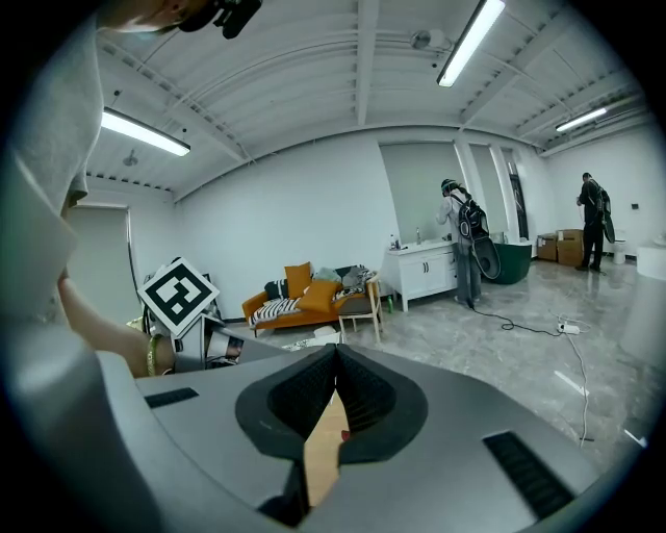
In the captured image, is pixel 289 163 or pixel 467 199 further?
pixel 289 163

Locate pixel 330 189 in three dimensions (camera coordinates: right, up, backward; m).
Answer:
(-0.089, 1.170, -2.185)

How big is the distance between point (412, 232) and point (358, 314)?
167.7 cm

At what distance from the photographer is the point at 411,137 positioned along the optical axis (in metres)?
2.02

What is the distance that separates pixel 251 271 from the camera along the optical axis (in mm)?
2419

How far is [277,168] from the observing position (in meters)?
2.17

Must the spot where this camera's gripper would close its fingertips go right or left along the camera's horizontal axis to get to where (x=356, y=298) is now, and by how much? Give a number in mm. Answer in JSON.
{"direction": "right", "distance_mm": 217}

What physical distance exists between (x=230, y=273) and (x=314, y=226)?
1.70 m

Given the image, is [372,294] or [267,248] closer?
[372,294]

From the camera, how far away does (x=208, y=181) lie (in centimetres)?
218.1

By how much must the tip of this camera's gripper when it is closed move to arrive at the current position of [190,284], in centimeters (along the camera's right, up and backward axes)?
(-13.8, 3.7, -1.6)

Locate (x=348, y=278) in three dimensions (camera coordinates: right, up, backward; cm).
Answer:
(16.3, -14.0, -216.7)

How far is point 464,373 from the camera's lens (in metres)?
0.77

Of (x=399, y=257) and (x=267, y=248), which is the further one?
(x=267, y=248)

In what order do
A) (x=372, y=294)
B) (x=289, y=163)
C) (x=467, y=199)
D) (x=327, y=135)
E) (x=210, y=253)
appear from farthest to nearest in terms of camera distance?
(x=210, y=253), (x=289, y=163), (x=327, y=135), (x=467, y=199), (x=372, y=294)

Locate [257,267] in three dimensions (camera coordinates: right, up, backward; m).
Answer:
(-1.291, 0.024, -2.404)

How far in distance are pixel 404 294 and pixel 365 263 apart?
0.72 metres

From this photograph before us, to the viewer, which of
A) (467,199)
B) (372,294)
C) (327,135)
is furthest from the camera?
(327,135)

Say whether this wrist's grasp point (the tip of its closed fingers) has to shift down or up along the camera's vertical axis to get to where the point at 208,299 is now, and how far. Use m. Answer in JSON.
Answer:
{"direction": "up", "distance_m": 0.022}

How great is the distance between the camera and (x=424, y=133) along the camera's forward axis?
197.2 centimetres

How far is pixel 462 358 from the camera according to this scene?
89.7 centimetres

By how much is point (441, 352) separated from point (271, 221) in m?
2.67

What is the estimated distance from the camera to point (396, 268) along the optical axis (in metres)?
1.92

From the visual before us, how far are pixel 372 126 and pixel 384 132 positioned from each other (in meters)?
0.29

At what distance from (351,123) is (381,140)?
0.54 metres

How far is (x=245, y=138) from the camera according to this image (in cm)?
175.3

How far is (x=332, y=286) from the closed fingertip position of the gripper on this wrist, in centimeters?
182.2
